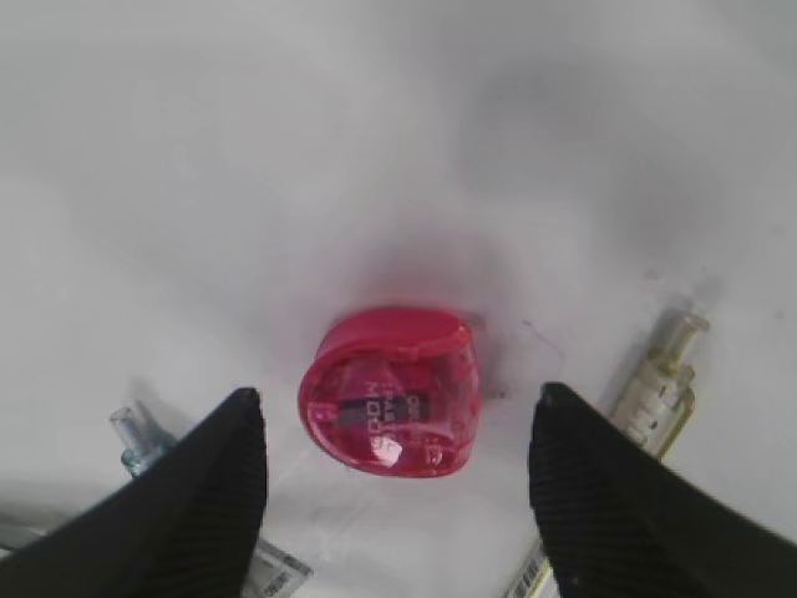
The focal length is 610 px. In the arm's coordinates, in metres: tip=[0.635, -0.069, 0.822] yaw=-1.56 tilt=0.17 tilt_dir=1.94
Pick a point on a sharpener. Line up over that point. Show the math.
Sharpener: at (392, 393)
Where the gripper would land: (402, 369)
Gap right in the image ~ -0.002 m
Gap up in the image ~ -0.006 m
Image right, in the arm's axes = (cos(yaw), sin(yaw)) = (cos(-1.56), sin(-1.56)) = (0.011, -1.000)
Image up, in the arm's axes = (-sin(yaw), cos(yaw)) = (1.000, 0.011)
Move = gap right * image right + gap up * image up = -0.002 * (0.011, -1.000) + (-0.006) * (1.000, 0.011) = (-0.006, 0.002) m
Goal = tip + move = (0.635, -0.069) + (-0.006, 0.002) = (0.629, -0.067) m
Distance to move = sqrt((-0.006)**2 + 0.002**2) = 0.006 m
Already lined up (within 0.02 m)? 0.006 < 0.02, so yes
